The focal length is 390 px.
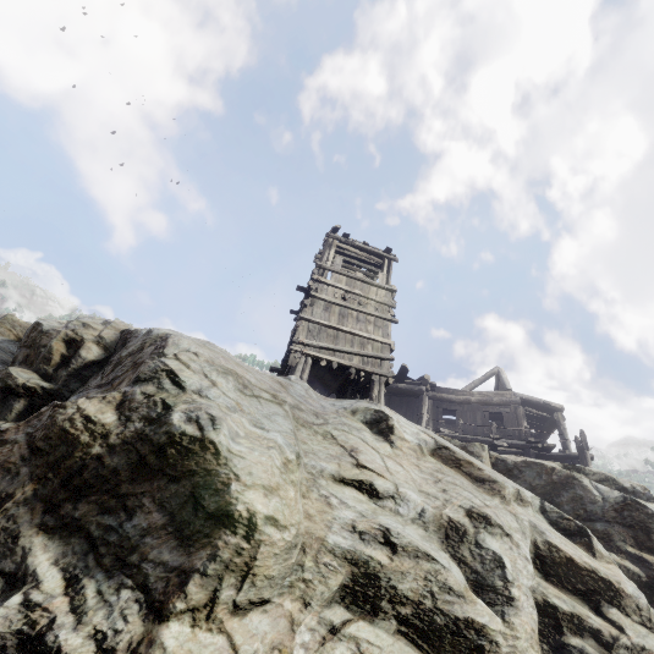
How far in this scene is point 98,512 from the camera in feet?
9.62

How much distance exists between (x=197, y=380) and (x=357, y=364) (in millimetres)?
10532

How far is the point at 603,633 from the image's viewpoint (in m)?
4.41

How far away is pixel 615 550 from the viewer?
677 centimetres

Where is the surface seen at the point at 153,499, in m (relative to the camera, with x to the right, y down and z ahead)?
(-1.24, 1.25, 2.86)

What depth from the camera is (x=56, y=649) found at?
229 cm

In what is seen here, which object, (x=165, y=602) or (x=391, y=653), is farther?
(x=391, y=653)

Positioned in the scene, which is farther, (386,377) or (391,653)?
(386,377)

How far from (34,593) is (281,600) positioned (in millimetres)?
1624

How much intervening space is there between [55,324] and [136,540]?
3.70m

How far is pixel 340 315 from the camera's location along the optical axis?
1479 centimetres

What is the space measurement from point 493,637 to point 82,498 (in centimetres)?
373

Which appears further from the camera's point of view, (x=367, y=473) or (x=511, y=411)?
(x=511, y=411)

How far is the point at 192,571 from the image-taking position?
97.2 inches

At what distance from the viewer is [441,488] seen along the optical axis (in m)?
4.80

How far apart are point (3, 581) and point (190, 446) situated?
1458 millimetres

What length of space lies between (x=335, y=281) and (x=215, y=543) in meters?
13.2

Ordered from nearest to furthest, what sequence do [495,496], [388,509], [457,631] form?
[457,631] → [388,509] → [495,496]

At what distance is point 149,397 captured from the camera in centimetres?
337

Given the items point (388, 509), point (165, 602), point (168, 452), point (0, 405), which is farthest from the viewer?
point (0, 405)

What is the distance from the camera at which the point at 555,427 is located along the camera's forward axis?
65.6ft

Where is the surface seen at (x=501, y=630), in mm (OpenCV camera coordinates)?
(1696, 2942, 3595)

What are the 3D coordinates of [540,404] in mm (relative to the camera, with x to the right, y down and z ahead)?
(11303, 4106, 19839)
